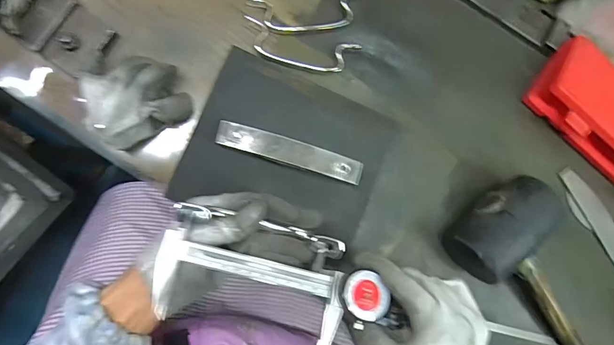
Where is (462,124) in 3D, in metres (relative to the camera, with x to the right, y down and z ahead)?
(0.186, -0.058, 0.464)

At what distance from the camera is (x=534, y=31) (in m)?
0.48

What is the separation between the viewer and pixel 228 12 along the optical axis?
42.0cm

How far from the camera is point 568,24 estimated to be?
19.06 inches

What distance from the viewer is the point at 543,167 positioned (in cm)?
49.1

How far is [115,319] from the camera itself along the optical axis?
280 mm

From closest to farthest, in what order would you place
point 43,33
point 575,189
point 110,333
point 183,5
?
point 110,333 < point 43,33 < point 183,5 < point 575,189

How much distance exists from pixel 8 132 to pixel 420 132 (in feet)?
2.27

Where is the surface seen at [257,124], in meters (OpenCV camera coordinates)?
(-0.055, -0.053, 0.415)

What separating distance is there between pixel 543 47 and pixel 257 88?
0.36 meters

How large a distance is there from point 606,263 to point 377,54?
40.2cm

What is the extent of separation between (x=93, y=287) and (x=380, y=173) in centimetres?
30.5

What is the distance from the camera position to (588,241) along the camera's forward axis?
0.50m

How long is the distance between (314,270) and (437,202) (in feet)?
0.71

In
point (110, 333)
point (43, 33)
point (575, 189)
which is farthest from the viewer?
point (575, 189)

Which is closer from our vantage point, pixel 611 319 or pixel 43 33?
pixel 43 33

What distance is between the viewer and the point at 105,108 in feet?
1.10

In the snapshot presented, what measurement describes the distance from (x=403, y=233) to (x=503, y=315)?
0.16 m

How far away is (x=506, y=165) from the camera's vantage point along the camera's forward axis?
0.48 meters

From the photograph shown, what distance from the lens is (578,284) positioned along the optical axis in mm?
505

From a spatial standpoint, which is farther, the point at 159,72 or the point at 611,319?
the point at 611,319

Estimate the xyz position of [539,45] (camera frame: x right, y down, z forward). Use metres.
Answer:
(0.285, -0.156, 0.476)

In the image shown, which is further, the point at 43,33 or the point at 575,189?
the point at 575,189
